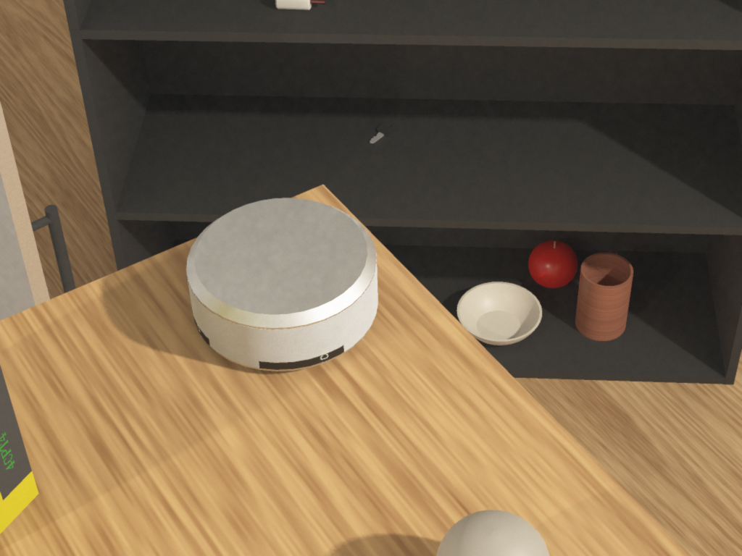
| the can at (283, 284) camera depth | 61.3 centimetres. |
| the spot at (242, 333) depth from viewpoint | 60.6 centimetres. |
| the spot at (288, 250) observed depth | 62.9 centimetres. |
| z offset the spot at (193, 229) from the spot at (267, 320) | 137.5 centimetres. |
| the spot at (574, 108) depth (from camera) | 177.4 centimetres. |
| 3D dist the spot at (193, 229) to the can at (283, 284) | 138.0 centimetres. |
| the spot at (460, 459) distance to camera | 58.5 centimetres. |
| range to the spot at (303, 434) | 59.7 centimetres. |
